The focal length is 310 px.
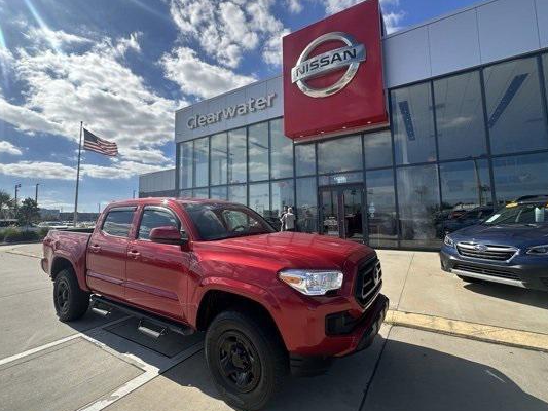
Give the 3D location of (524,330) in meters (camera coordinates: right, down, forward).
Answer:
(3.06, 1.52, 4.01)

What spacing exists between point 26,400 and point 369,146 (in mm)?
11871

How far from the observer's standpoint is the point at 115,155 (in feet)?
71.7

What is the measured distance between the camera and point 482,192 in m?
10.2

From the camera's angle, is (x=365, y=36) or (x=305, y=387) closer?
(x=305, y=387)

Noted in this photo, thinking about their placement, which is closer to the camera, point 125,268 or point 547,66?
point 125,268

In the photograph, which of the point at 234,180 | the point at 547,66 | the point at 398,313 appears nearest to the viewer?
the point at 398,313

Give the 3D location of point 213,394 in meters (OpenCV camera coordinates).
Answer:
(-0.55, 1.69, 2.82)

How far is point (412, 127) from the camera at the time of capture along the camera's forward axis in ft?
37.7

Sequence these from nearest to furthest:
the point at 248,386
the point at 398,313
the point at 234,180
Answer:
the point at 248,386 < the point at 398,313 < the point at 234,180

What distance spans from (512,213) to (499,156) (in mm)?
4764

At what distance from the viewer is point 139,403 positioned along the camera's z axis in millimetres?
2638

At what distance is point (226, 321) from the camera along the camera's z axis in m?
2.63

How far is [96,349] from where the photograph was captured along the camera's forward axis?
144 inches

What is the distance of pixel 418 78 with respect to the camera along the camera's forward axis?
1103 centimetres

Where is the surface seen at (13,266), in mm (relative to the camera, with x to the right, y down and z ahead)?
(-8543, 1996, 9822)

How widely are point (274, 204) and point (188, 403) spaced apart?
38.4 ft

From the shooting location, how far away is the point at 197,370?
10.5ft

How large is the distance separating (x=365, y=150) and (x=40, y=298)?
11045mm

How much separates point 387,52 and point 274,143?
574 centimetres

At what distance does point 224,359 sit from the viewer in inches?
108

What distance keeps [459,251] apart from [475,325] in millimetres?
1806

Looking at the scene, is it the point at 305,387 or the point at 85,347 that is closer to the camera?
the point at 305,387
